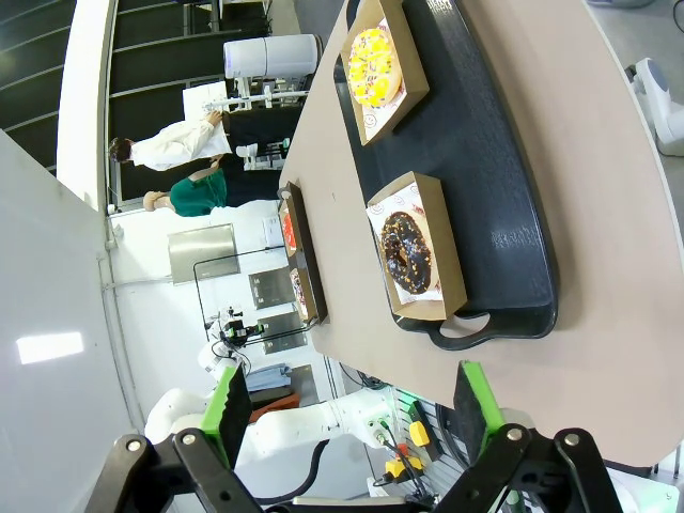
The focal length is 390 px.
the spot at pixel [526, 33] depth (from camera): 22 centimetres.
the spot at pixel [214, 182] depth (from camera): 284 centimetres.
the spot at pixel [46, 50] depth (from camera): 306 centimetres.
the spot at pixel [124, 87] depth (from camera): 367 centimetres.
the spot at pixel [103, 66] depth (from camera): 340 centimetres.
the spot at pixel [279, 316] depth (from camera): 448 centimetres.
